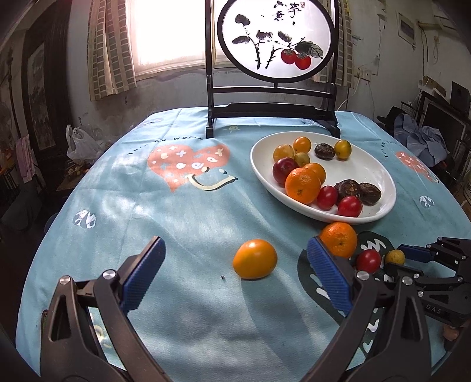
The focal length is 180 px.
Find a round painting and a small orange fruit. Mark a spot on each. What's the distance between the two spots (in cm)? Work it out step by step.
Round painting: pixel (277, 38), depth: about 33.3 cm
Small orange fruit: pixel (255, 259), depth: about 15.0 cm
Difference in the image plane: about 44.5 cm
Depth difference = 33.3 - 15.0 = 18.3 cm
Straight-line distance = sqrt(difference in the image plane^2 + depth difference^2) = sqrt(44.5^2 + 18.3^2) = 48.1 cm
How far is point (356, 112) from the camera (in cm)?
100.7
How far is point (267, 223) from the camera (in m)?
0.205
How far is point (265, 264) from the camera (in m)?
0.149
